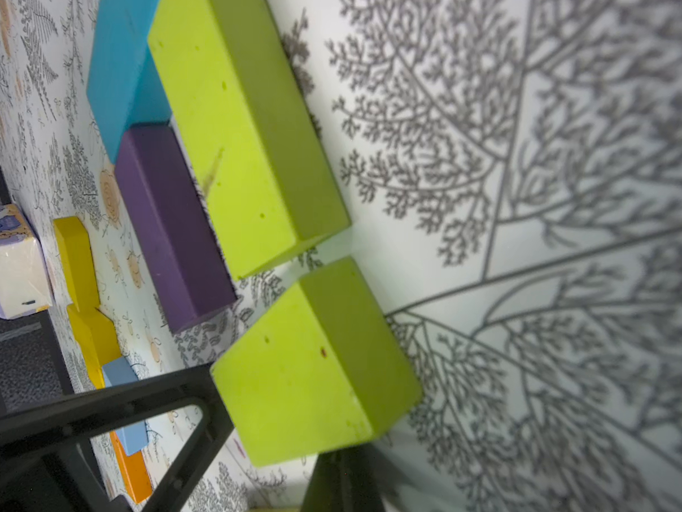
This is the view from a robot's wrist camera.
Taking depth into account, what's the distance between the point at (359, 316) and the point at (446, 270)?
about 1.9 cm

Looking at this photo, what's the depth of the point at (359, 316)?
about 7.4 cm

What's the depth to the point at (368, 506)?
about 7.2 cm

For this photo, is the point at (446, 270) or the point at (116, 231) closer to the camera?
the point at (446, 270)

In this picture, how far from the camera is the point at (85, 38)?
about 16.3 cm

